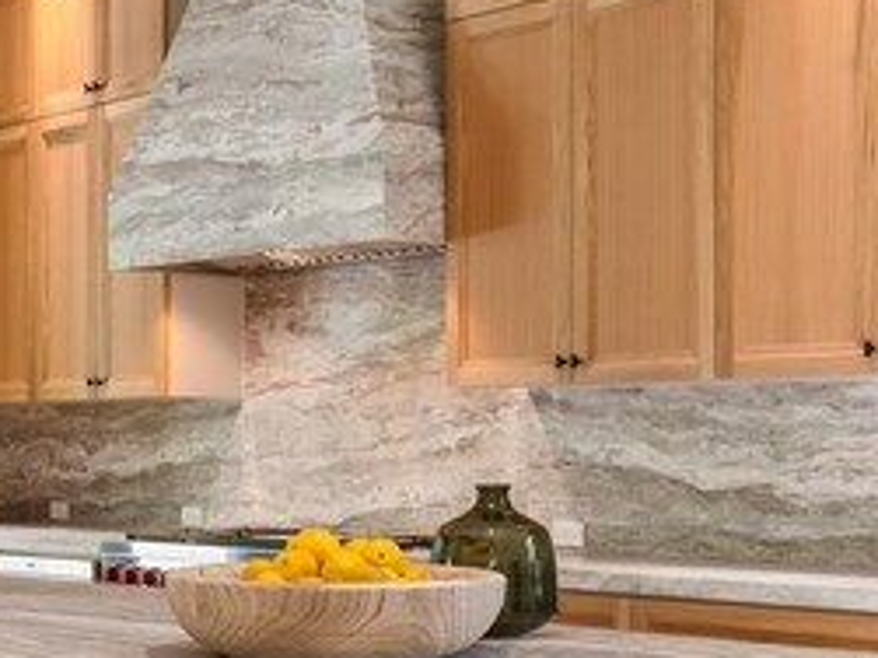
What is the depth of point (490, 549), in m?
2.766
